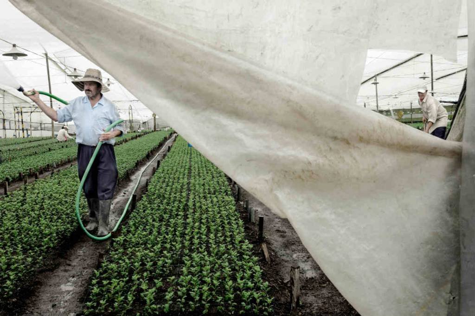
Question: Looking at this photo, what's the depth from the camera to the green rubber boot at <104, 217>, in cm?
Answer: 492.3 cm or so.

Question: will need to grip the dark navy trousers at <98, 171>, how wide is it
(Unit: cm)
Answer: The dark navy trousers at <98, 171>: about 40.3 cm.

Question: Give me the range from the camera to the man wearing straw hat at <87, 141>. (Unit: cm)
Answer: The man wearing straw hat at <87, 141> sits about 471.7 cm away.

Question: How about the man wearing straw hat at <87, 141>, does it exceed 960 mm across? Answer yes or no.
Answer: No

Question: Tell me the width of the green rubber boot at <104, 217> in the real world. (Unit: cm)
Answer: Somewhere near 10.2 cm.

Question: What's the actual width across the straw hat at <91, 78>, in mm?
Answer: Close to 304 mm.

